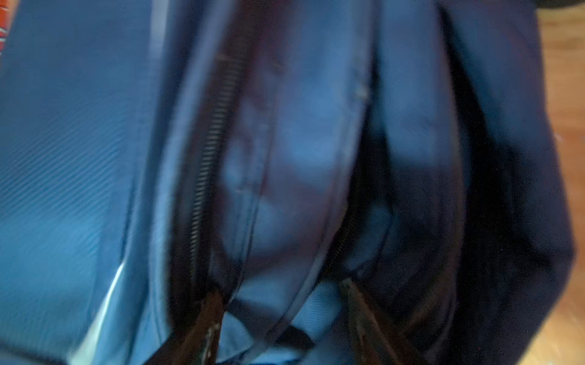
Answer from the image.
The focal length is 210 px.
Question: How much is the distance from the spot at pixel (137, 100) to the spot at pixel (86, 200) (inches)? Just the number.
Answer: 1.5

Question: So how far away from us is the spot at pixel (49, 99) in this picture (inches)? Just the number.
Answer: 2.5

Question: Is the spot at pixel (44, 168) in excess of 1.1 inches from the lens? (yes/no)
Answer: yes

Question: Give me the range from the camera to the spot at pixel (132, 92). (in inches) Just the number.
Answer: 2.6

